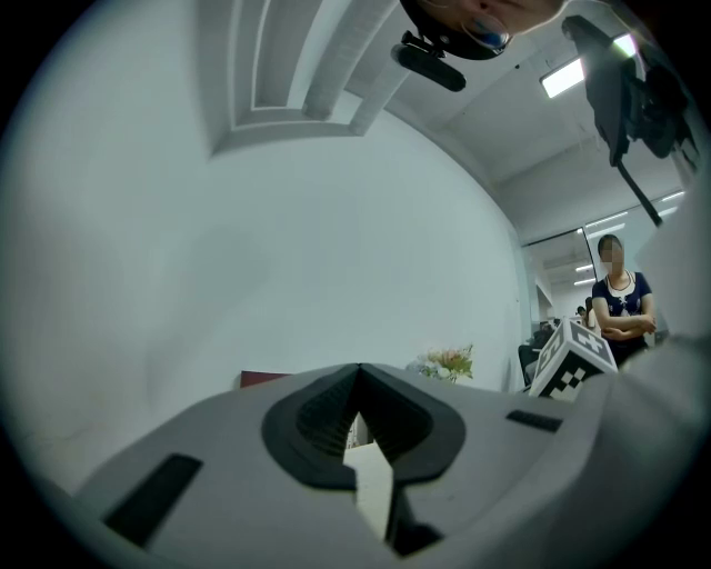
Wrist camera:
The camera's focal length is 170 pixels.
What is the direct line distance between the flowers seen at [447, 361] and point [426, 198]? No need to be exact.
approx 741 mm

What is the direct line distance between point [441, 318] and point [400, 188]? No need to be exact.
approx 596 mm

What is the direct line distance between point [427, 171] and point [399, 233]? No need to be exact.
approx 558 mm

